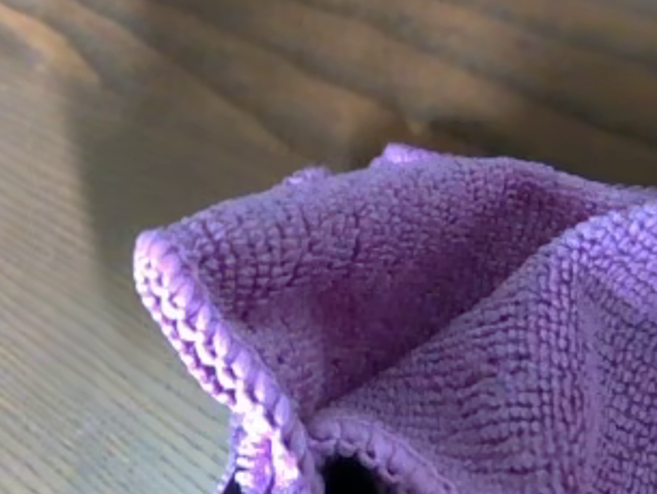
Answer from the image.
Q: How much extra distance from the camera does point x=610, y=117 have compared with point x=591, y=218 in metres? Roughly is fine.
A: It's 0.02 meters deeper.
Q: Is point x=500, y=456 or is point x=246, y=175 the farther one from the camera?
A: Farther: point x=246, y=175
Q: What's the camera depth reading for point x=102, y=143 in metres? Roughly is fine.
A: Its depth is about 0.22 meters.
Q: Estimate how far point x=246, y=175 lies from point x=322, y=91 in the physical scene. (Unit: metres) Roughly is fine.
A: Best guess: 0.03 meters.
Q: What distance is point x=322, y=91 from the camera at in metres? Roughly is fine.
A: It's about 0.18 meters away.
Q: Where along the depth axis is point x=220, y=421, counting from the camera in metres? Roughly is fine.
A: It's 0.19 meters away.
